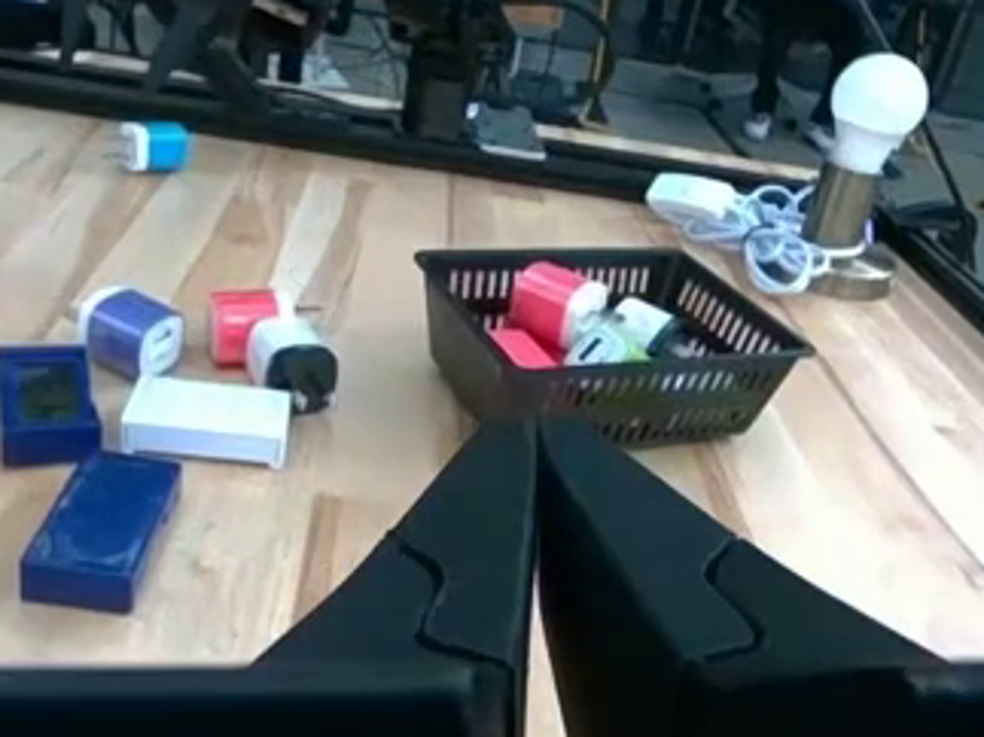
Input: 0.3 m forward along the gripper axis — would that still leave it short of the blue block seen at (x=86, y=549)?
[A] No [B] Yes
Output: [A]
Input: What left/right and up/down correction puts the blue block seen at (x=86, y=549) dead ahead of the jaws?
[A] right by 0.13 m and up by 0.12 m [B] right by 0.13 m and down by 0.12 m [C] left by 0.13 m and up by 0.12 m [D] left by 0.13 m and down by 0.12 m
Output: [D]
